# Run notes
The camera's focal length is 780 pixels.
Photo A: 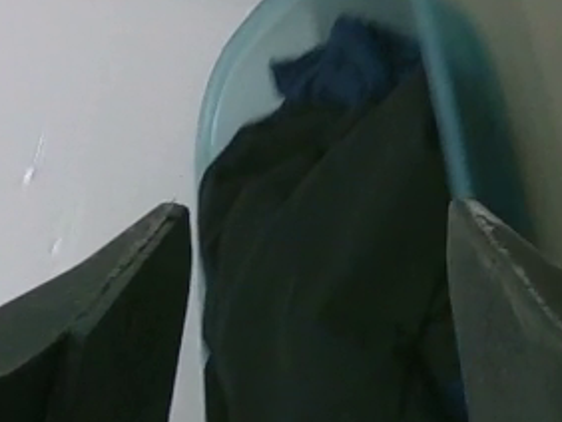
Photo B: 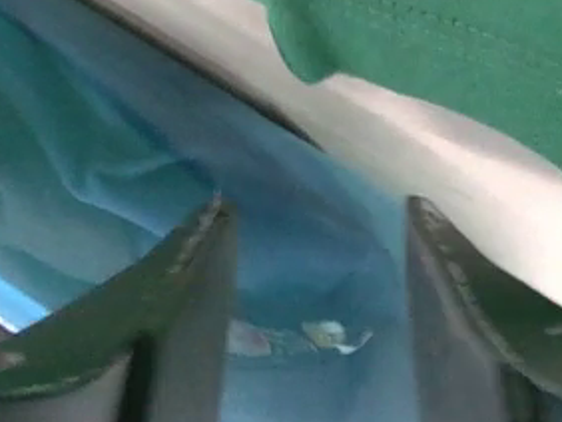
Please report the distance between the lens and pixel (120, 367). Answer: 7.3 centimetres.
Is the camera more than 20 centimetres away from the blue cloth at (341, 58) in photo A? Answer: Yes.
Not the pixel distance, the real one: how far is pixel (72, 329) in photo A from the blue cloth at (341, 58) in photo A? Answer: 40.1 centimetres.
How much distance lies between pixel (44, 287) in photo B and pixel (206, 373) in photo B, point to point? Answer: 5.1 centimetres.
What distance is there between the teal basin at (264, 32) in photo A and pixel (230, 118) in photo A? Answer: 7.0 centimetres.
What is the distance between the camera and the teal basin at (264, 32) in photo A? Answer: 50.2 centimetres.
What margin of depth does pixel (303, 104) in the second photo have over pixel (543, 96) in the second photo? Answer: 7.1 centimetres.
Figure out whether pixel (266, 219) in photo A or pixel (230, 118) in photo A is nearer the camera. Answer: Pixel (266, 219) in photo A.
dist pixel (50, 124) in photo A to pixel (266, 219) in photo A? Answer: 19.4 centimetres.
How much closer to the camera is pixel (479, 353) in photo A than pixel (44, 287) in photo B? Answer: 4.0 centimetres.
